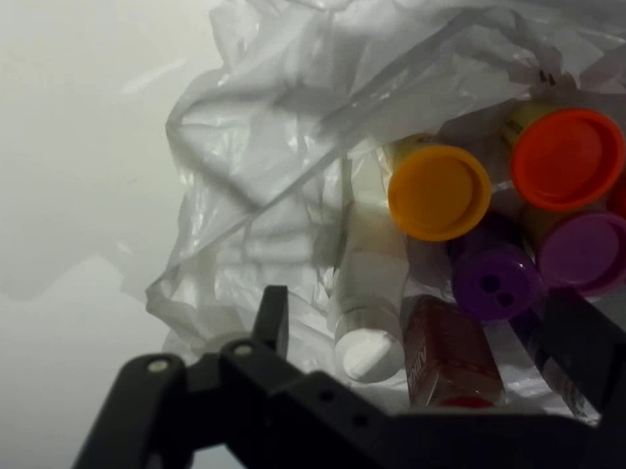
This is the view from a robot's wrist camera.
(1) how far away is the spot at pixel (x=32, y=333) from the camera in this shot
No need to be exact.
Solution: About 15 inches.
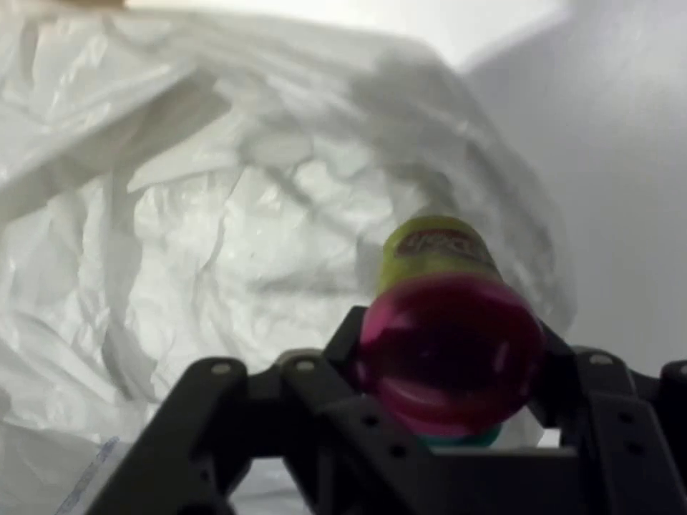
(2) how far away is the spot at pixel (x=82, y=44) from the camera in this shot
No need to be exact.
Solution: About 7 inches.
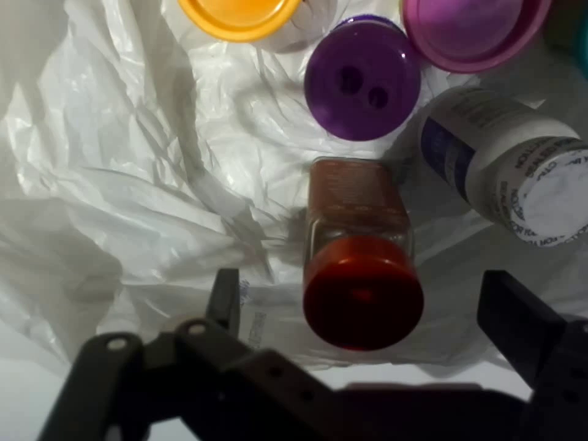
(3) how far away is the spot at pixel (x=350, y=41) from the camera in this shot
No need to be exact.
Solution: About 7 inches.
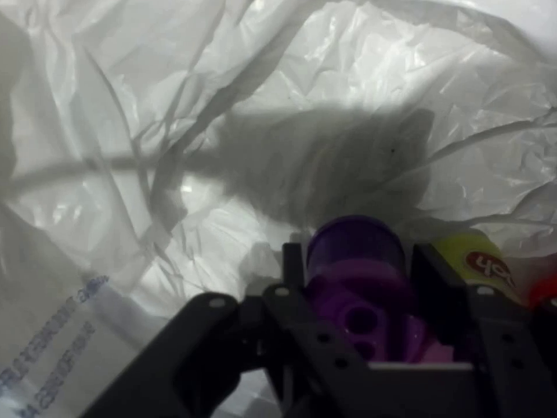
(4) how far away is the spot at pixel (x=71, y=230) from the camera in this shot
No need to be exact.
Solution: About 6 inches.
